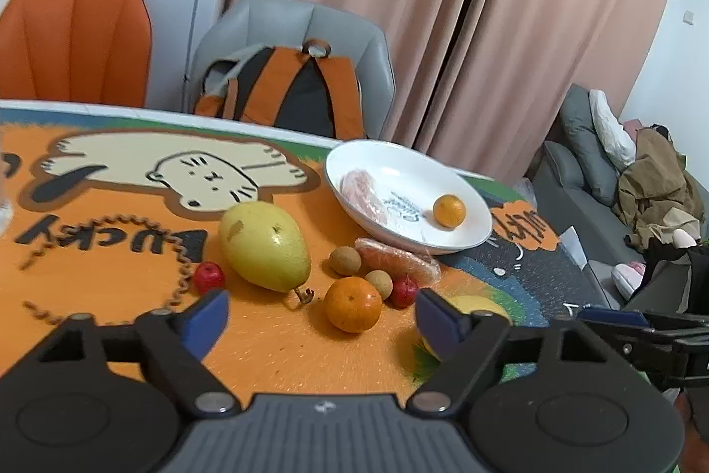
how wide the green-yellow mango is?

75 mm.

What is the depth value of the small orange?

402 mm.

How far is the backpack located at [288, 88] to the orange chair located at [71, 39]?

625 mm.

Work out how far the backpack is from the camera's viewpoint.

727 mm.

